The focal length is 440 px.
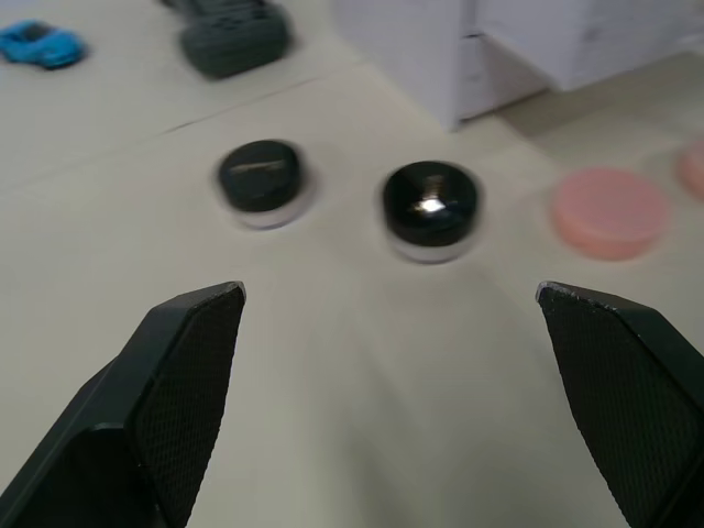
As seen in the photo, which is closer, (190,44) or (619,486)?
(619,486)

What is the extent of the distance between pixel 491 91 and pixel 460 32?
49mm

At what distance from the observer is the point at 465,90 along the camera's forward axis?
0.270 metres

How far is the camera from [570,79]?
19.7 cm

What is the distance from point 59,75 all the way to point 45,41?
0.030 meters

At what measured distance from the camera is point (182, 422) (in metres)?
0.067

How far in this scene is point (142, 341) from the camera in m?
0.068

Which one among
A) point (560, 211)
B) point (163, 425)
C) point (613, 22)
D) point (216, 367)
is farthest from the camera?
point (560, 211)

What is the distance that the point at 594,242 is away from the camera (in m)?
0.221

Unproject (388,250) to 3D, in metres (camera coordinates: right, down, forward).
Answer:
(0.020, -0.006, 0.245)

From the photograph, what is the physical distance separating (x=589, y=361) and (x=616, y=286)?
155 millimetres

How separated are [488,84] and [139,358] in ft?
0.883

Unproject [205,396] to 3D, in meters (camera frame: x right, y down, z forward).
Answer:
(-0.026, 0.024, 0.076)

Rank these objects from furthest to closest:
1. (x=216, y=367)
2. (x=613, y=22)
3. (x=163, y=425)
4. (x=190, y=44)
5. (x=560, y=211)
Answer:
(x=190, y=44), (x=560, y=211), (x=613, y=22), (x=216, y=367), (x=163, y=425)

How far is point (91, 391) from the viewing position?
62mm

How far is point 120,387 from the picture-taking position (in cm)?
6.0

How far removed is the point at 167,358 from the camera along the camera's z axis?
64 millimetres

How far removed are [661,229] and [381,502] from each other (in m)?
0.189

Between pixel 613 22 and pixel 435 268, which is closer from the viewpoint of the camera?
pixel 613 22

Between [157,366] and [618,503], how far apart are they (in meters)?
0.076

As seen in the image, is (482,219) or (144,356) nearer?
(144,356)

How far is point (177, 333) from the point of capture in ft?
0.226

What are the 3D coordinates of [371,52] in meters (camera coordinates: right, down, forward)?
(0.015, -0.163, 0.340)
